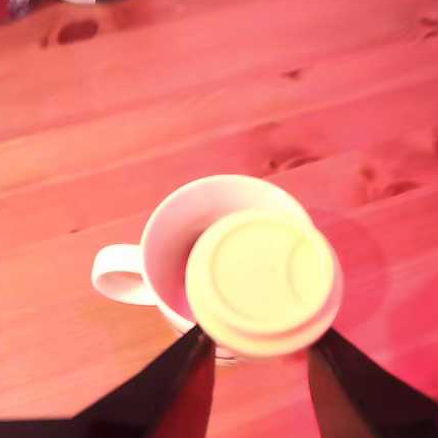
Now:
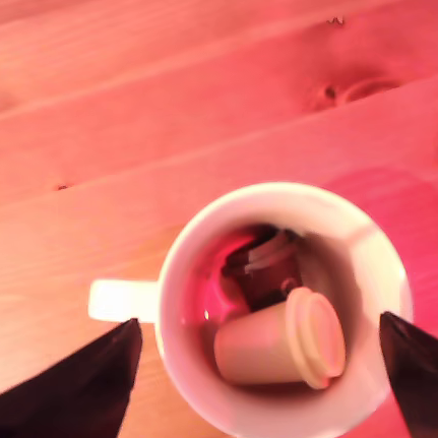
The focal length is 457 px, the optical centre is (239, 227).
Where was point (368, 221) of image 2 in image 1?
[284, 193]
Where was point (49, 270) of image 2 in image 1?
[58, 289]
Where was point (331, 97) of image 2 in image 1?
[274, 167]
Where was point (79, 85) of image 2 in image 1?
[93, 166]
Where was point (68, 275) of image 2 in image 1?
[73, 292]
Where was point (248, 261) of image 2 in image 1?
hidden
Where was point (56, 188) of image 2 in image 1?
[70, 231]
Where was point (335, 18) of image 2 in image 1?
[274, 122]
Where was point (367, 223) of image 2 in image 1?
[283, 194]
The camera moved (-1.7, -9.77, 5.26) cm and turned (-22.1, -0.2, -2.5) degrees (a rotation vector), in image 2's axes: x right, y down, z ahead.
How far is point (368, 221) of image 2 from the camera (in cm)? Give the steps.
In image 1: (284, 193)
Lens distortion: small
Corrected for the turn = (284, 193) rotated by (22.1, 0.2, 2.5) degrees = (297, 3)
Shift in y = 3 - 221 = -218 px
Pixels from centre = 3 - 227 = -224 px
Depth = (focal length * move down - pixels from centre * move ahead) / shift = (457 * (-9.77) - (-224) * 5.26) / (-218) = (-4464.89 - (-1178.24)) / (-218) = -3286.65 / (-218) = 15.1 cm
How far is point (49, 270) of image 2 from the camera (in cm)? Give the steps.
In image 1: (58, 289)
Lens distortion: small
Corrected for the turn = (58, 289) rotated by (22.1, 0.2, 2.5) degrees = (56, 102)
Shift in y = 102 - 270 = -168 px
Pixels from centre = 102 - 227 = -125 px
Depth = (focal length * move down - pixels from centre * move ahead) / shift = (457 * (-9.77) - (-125) * 5.26) / (-168) = (-4464.89 - (-657.5)) / (-168) = -3807.39 / (-168) = 22.7 cm
